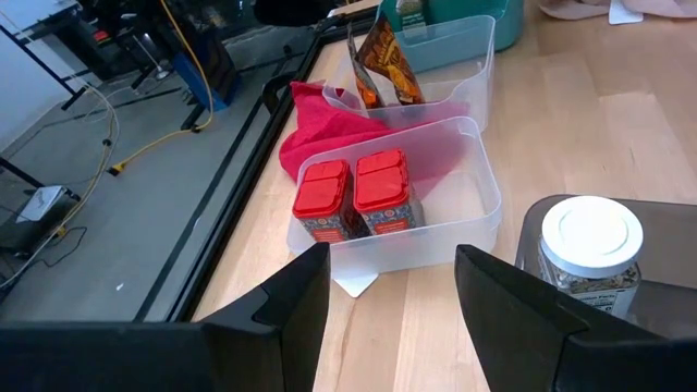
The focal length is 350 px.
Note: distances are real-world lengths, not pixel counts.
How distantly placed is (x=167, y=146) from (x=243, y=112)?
686 mm

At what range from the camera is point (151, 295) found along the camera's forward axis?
67.64 inches

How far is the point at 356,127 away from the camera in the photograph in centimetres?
41.0

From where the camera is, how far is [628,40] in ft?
1.387

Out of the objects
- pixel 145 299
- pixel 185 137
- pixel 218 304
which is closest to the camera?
pixel 218 304

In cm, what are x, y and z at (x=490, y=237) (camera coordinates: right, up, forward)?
(11.5, -3.2, 29.3)

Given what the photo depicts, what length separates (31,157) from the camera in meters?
3.730

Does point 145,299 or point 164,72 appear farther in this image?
point 164,72

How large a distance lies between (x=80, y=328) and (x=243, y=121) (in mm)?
2676

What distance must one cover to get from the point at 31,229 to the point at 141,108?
1561 mm

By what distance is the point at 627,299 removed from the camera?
0.643 ft

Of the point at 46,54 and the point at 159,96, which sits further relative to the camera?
the point at 46,54

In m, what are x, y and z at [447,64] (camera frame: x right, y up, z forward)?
(0.140, 0.198, 0.516)

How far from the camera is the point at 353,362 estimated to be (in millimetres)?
299

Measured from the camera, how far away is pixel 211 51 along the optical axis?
9.048 ft

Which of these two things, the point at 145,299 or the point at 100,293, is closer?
the point at 145,299

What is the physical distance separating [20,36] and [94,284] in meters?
3.460

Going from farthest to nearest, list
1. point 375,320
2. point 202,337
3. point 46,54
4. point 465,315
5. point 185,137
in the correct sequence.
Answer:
point 46,54, point 185,137, point 375,320, point 465,315, point 202,337

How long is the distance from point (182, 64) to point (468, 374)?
2871 millimetres

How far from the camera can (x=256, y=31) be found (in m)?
3.545

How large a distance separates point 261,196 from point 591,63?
1.473 ft

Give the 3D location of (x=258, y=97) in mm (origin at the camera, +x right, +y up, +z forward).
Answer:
(-718, 787, 2710)

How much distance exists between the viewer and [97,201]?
2578mm
